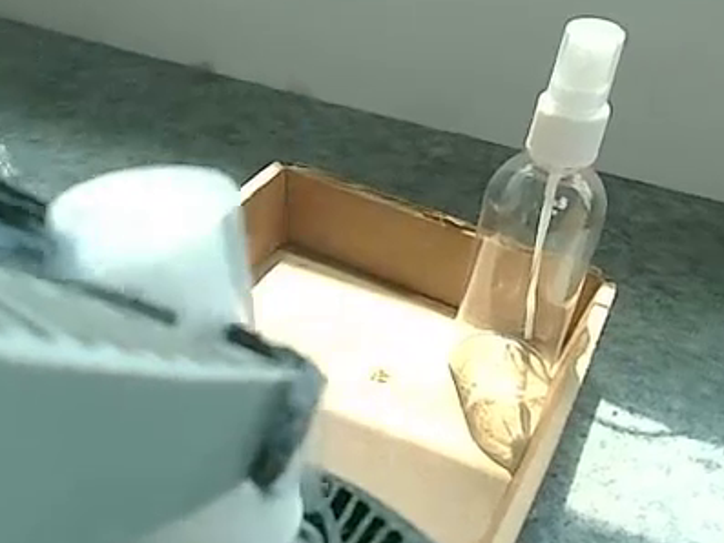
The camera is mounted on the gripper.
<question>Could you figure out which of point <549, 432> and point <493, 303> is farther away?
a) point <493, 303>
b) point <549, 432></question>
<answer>a</answer>
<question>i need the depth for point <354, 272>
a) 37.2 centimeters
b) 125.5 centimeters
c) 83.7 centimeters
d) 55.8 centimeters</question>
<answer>a</answer>
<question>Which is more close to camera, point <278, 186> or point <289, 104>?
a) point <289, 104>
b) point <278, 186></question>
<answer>b</answer>
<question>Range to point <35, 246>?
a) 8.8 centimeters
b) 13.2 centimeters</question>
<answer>a</answer>
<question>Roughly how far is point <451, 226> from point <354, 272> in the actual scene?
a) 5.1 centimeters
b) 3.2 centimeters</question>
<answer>a</answer>
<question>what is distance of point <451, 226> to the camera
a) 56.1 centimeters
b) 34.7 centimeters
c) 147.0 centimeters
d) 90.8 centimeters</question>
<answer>b</answer>
